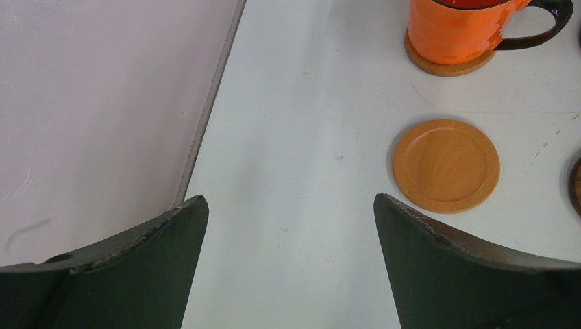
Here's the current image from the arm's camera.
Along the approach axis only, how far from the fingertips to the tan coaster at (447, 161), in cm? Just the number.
9.5
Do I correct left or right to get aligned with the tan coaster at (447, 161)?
right
